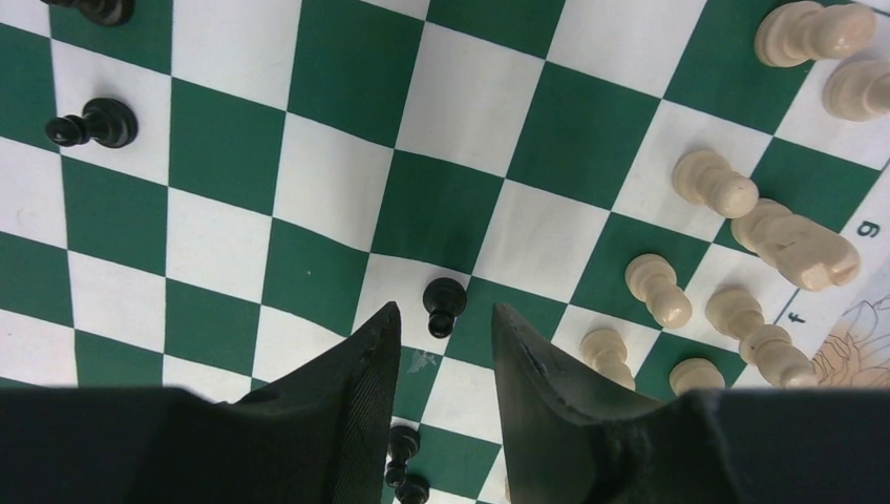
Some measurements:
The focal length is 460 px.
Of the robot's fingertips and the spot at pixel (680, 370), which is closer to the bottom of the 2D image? the spot at pixel (680, 370)
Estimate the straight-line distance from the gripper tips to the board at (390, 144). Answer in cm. 5.7
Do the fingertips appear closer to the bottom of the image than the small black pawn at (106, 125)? yes
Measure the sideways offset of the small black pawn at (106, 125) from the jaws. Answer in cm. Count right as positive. -10.5
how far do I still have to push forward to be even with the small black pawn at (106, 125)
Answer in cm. 3.9
